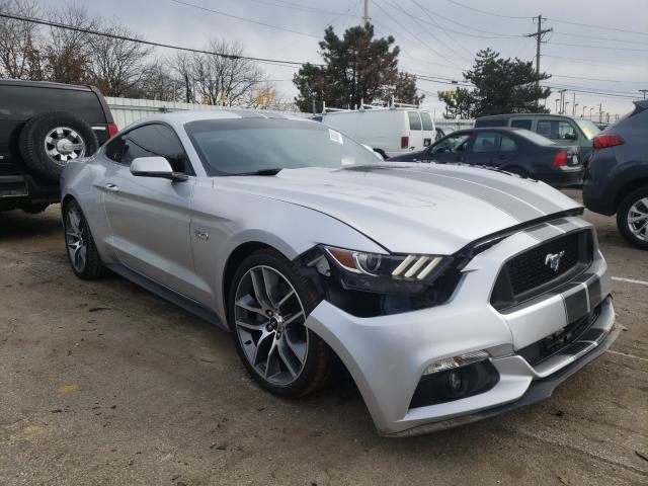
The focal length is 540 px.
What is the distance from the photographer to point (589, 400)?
8.66ft

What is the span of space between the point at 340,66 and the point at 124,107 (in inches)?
940

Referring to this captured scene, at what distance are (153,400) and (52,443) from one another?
511 mm

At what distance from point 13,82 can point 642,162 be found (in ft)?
23.9

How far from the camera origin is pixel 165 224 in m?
3.46

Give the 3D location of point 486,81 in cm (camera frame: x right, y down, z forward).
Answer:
(1470, -1461, 4869)

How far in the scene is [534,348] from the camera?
225 centimetres

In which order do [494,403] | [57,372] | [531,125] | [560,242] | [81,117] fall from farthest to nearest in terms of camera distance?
[531,125]
[81,117]
[57,372]
[560,242]
[494,403]

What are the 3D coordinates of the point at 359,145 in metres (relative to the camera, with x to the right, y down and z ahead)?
(0.29, -0.79, 4.36)

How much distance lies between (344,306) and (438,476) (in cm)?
76

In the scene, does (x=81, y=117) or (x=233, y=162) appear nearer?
(x=233, y=162)

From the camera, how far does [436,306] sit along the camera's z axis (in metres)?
2.11

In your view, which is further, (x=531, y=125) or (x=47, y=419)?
(x=531, y=125)

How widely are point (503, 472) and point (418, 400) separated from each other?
46 cm

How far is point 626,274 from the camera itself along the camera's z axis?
4.96m

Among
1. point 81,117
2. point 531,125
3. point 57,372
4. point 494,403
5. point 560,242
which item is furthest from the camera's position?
point 531,125

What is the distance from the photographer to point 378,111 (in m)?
16.8

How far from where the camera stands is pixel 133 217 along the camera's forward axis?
3.88 m

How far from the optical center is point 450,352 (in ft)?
6.72

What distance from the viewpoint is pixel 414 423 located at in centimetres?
208

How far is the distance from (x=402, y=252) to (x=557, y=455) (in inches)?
42.0

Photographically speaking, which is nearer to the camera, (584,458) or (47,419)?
(584,458)

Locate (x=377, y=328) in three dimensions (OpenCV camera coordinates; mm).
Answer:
(206, 331, 2084)
